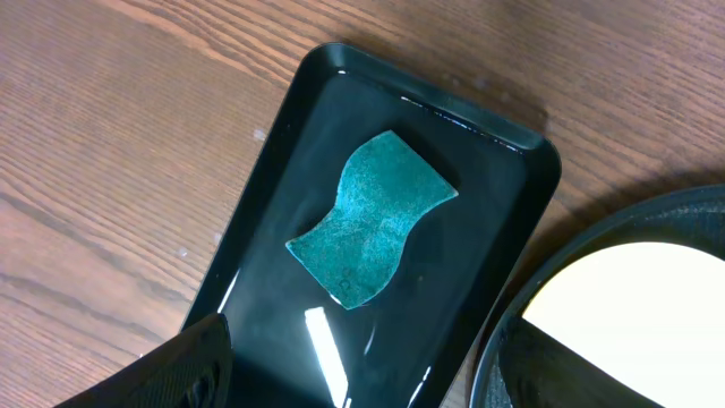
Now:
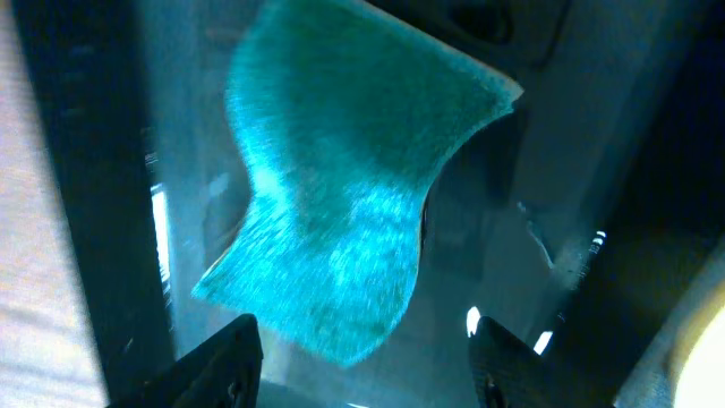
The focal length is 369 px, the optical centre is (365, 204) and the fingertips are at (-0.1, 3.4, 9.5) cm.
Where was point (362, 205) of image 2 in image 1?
[386, 221]
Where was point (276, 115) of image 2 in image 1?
[364, 175]
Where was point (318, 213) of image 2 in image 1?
[366, 220]
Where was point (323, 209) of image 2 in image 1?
[369, 218]
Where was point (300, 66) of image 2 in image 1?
[381, 160]
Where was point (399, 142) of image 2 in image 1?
[409, 198]
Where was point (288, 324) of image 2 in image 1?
[326, 276]
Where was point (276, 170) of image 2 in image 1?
[354, 198]
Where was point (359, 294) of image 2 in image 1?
[369, 267]
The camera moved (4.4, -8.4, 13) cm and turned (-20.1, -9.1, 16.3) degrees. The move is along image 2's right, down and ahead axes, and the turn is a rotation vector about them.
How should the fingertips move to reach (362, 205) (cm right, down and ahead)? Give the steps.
Match in image 1: (386, 221)
Lens distortion: small
Without the rotation = (386, 221) rotated by (20.1, 9.1, -16.3) degrees = (433, 72)
Shift in y = 72 - 205 = -133 px
Pixels from centre = 72 - 204 = -132 px
Depth = (focal length × move down - pixels from centre × move ahead) / shift = (369 × (-8.4) - (-132) × 13) / (-133) = (-3099.6 - (-1716)) / (-133) = -1383.6 / (-133) = 10.4 cm
Right of the camera = (x - centre x) × depth / focal length = (362 - 365) × 10.4 / 369 = -0.1 cm
Down from the camera = (y - centre y) × depth / focal length = (205 - 204) × 10.4 / 369 = 0.0 cm
Offset = (right, down, depth) - fingertips = (-0.1, 0.0, 10.4) - (-0.1, 3.4, 9.5) = (0.0, -3.4, 0.9) cm
If I closed now, would that point be between the fingertips? no
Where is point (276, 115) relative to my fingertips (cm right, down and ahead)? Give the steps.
Match in image 1: (364, 175)
Lens distortion: small
Without the rotation = (364, 175) rotated by (20.1, 9.1, -16.3) degrees = (397, 28)
Shift in x = 397 - 276 = 121 px
Pixels from centre = 397 - 365 = 32 px
Depth = (focal length × move right - pixels from centre × move ahead) / shift = (369 × 4.4 - 32 × 13) / 121 = (1623.6 - 416) / 121 = 1207.6 / 121 = 10.0 cm
Right of the camera = (x - centre x) × depth / focal length = (276 - 365) × 10.0 / 369 = -2.4 cm
Down from the camera = (y - centre y) × depth / focal length = (115 - 204) × 10.0 / 369 = -2.4 cm
Offset = (right, down, depth) - fingertips = (-2.4, -2.4, 10.0) - (-0.1, 3.4, 9.5) = (-2.3, -5.8, 0.5) cm
If I closed now, would that point be between the fingertips? no
